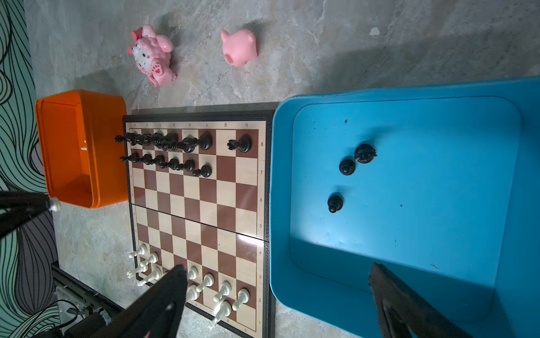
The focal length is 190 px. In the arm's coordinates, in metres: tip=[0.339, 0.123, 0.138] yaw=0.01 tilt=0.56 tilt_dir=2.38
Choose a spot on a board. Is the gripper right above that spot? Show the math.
Board: at (199, 220)
Going straight down, the gripper lands at: (323, 205)
Gap right in the image ≈ -0.172 m
Gap up in the image ≈ -0.036 m
Image right, in the arm's axes = (cos(yaw), sin(yaw)) = (cos(0.01), sin(0.01)) = (1.000, 0.010)
Image up, in the arm's axes = (-sin(yaw), cos(yaw)) = (-0.010, 1.000)
Move = gap right × image right + gap up × image up = -0.172 × (1.000, 0.010) + (-0.036) × (-0.010, 1.000) = (-0.172, -0.038) m
Target = tip + move = (0.339, 0.123) + (-0.172, -0.038) = (0.167, 0.085) m
Distance to move = √((-0.172)² + (-0.038)²) = 0.176 m
Lined up (within 0.02 m)? 0.176 ≥ 0.02, so no
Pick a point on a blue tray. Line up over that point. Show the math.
Blue tray: at (437, 215)
Going straight down, the gripper lands at: (323, 205)
Gap right in the image ≈ 0.101 m
Gap up in the image ≈ 0.003 m
Image right, in the arm's axes = (cos(yaw), sin(yaw)) = (cos(0.01), sin(0.01)) = (1.000, 0.010)
Image up, in the arm's axes = (-sin(yaw), cos(yaw)) = (-0.010, 1.000)
Move = gap right × image right + gap up × image up = 0.101 × (1.000, 0.010) + 0.003 × (-0.010, 1.000) = (0.101, 0.004) m
Target = tip + move = (0.339, 0.123) + (0.101, 0.004) = (0.440, 0.127) m
Distance to move = √(0.101² + 0.004²) = 0.101 m
Lined up before moving (within 0.02 m)? 0.101 ≥ 0.02, so no
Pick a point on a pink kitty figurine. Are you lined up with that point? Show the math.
Pink kitty figurine: at (152, 47)
Going straight down, the gripper lands at: (323, 205)
Gap right in the image ≈ -0.219 m
Gap up in the image ≈ 0.184 m
Image right, in the arm's axes = (cos(yaw), sin(yaw)) = (cos(0.01), sin(0.01)) = (1.000, 0.010)
Image up, in the arm's axes = (-sin(yaw), cos(yaw)) = (-0.010, 1.000)
Move = gap right × image right + gap up × image up = -0.219 × (1.000, 0.010) + 0.184 × (-0.010, 1.000) = (-0.221, 0.182) m
Target = tip + move = (0.339, 0.123) + (-0.221, 0.182) = (0.118, 0.305) m
Distance to move = √((-0.221)² + 0.182²) = 0.286 m
Lined up (within 0.02 m)? 0.286 ≥ 0.02, so no
